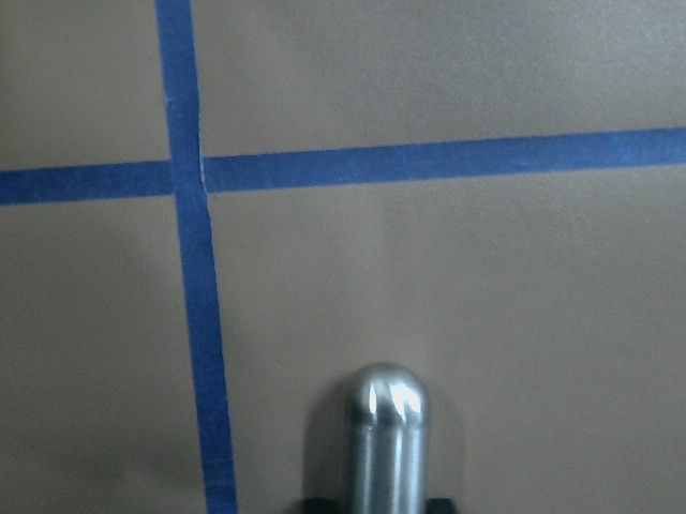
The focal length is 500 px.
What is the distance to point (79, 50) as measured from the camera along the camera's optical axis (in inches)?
5.37

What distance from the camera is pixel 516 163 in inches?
5.37

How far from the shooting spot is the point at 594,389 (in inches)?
5.67

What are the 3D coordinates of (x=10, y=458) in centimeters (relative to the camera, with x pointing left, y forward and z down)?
(10.4, 15.4, 6.2)

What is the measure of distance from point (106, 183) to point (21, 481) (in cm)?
9.8

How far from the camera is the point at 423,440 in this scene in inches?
5.65

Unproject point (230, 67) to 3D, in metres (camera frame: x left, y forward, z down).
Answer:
(0.031, 0.136, -0.052)

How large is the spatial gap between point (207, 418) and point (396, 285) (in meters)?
0.07

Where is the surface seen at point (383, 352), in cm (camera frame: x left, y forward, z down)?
(-1.1, 14.5, 2.7)

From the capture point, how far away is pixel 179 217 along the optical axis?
0.14 m

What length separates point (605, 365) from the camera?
14.3cm

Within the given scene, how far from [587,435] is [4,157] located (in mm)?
186

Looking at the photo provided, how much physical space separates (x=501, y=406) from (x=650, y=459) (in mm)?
47

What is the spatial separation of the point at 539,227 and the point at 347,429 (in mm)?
79

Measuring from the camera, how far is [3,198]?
0.14 m

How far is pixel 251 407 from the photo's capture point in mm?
149

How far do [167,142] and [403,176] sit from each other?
0.07m

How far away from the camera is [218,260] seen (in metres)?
0.14
